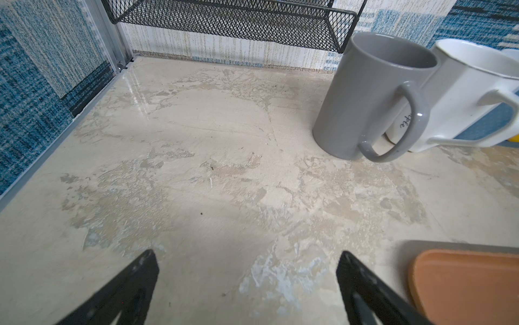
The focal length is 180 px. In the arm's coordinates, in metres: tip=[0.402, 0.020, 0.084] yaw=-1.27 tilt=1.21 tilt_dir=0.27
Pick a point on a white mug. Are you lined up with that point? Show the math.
White mug: at (463, 92)
Where the gripper would land, going straight down: (241, 288)
Offset right in the image ≈ 0.215 m
Offset up in the image ≈ 0.137 m
Image right, in the arm's axes = (cos(yaw), sin(yaw)) = (cos(-1.27), sin(-1.27)) = (0.296, -0.955)
Image up, in the arm's axes = (-sin(yaw), cos(yaw)) = (0.955, 0.296)
Move = offset right × image right + offset up × image up = 0.215 × (0.296, -0.955) + 0.137 × (0.955, 0.296) = (0.194, -0.165) m
Goal = tip + move = (0.402, 0.020) + (0.194, -0.165) = (0.596, -0.145) m
Length of the move = √(0.194² + (-0.165)²) = 0.255 m
Lined up (within 0.02 m)? 0.255 ≥ 0.02, so no
